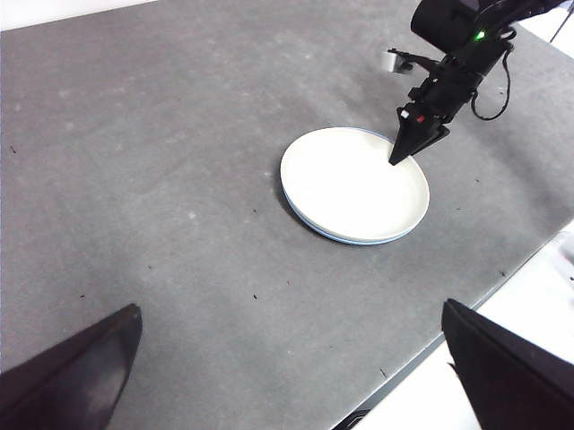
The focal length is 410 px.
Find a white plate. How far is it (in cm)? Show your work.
Location: (343, 187)
Opposite edges: (282, 185), (427, 185)
Size in pixels = 427 - 282 = 145 px
True size ≈ 20.5 cm
Depth = focal length · true size / size in pixels = 410 · 20.5 / 145 = 58.0 cm
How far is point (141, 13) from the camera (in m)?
0.761
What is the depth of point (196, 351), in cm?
41.5
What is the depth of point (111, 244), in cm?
47.3
